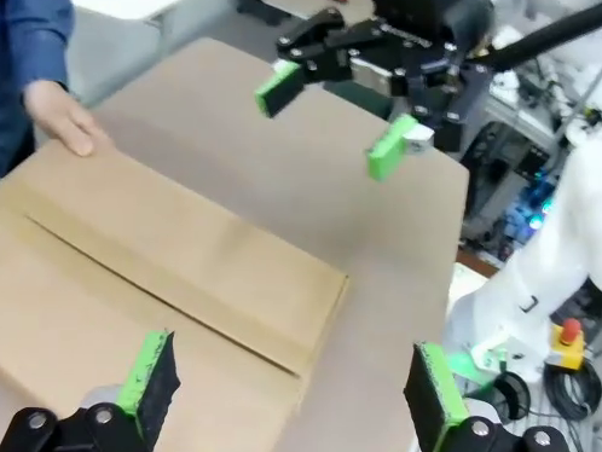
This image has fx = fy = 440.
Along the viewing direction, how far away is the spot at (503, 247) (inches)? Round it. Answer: 77
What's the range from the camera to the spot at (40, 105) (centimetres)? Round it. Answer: 41
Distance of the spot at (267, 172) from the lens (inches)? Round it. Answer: 25
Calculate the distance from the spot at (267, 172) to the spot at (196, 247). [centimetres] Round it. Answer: 27
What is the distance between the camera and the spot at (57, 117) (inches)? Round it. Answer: 17
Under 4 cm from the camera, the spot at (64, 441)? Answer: nope
